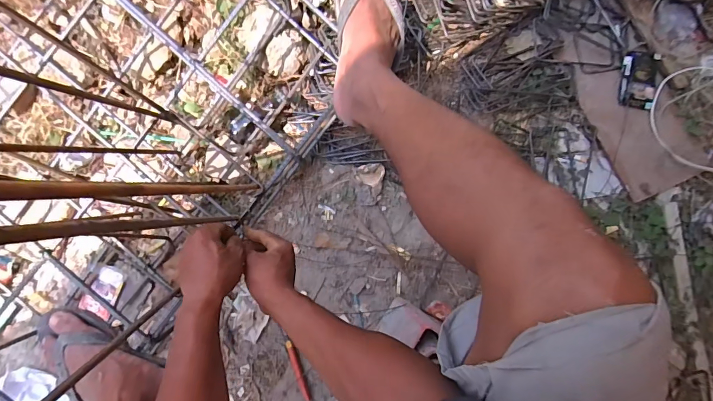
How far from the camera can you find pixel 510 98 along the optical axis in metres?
0.838

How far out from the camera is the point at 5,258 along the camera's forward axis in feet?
2.510

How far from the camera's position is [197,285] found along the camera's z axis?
472 mm

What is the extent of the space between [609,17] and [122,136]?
1041 mm

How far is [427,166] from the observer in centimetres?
38.8

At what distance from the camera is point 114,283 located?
2.523 feet

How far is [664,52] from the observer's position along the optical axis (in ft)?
2.673

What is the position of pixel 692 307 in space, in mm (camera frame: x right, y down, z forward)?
(692, 220, 804)

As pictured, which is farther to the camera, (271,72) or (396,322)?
(271,72)

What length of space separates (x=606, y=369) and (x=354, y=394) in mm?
246

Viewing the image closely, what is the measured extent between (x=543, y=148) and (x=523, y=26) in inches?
10.30

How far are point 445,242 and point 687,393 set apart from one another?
0.811 metres

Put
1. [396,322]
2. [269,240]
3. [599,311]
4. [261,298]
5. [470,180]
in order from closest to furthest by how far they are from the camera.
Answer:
[599,311] → [470,180] → [261,298] → [269,240] → [396,322]

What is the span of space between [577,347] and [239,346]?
0.698 meters

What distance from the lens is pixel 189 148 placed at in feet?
2.545

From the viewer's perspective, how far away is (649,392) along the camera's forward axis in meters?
0.253

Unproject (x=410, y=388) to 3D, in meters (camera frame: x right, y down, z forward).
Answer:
(0.050, 0.174, 0.361)

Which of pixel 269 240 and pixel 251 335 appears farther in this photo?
pixel 251 335

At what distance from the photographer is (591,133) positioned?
808 mm

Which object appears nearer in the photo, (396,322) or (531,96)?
(396,322)

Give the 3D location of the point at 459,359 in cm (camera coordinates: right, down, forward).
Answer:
(10.4, 16.1, 39.5)

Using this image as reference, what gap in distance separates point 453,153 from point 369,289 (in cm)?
51.0

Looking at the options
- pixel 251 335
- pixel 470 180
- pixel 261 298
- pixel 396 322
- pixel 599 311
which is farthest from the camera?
pixel 251 335
